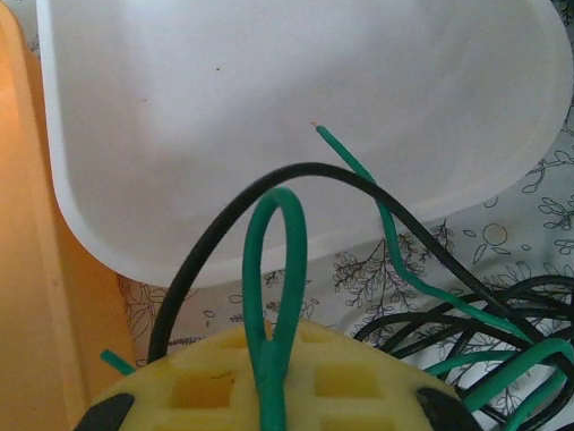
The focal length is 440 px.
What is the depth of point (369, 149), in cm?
19.1
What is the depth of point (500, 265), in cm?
16.9
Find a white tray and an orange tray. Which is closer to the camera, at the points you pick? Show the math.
White tray: pixel (206, 31), depth ≈ 22.7 cm
Orange tray: pixel (11, 312), depth ≈ 19.6 cm
Depths: 19.6 < 22.7
Closer: orange tray
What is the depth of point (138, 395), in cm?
6.4
